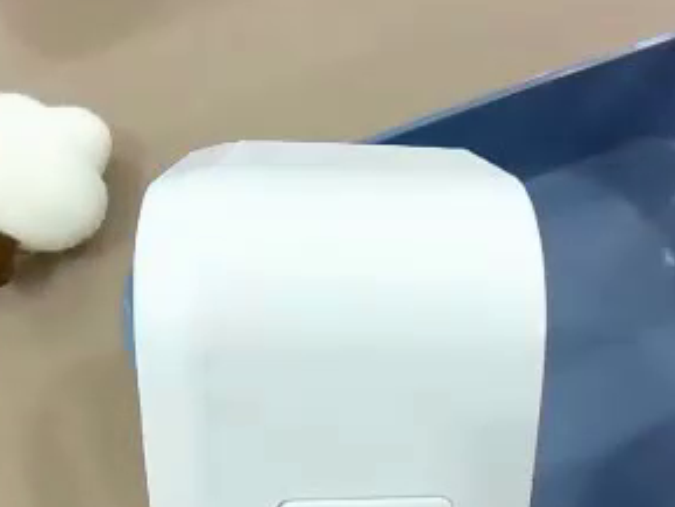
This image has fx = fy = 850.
Looking at the surface at <188, 370> and the surface at <106, 405>, what sits nearer the lens is the surface at <188, 370>.
The surface at <587, 370> is at a depth of 0.35 m.
The 3D distance between the surface at <302, 71> and the surface at <279, 414> comes to 0.34 m.
Seen from the camera, the surface at <279, 414> lies at a depth of 0.09 m.
Going straight from the surface at <587, 370> to the surface at <202, 59> covers 0.23 m.
The real-world distance between the surface at <106, 405> and the surface at <638, 405> is approximately 0.23 m.
